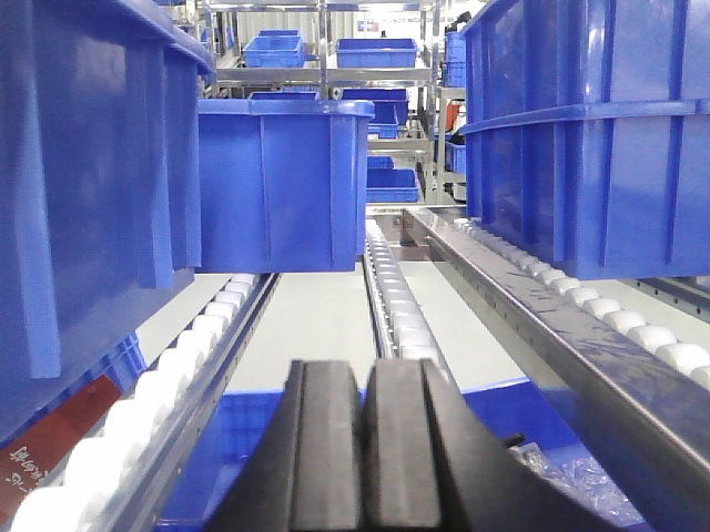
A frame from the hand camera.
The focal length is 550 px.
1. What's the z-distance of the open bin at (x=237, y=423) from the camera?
874 mm.
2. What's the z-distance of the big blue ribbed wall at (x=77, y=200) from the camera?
270 mm.
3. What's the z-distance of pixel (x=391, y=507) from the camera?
72 mm.
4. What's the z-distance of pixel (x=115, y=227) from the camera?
296 mm.
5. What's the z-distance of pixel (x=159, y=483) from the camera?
259 mm.
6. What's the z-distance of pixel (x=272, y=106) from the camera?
516 mm.
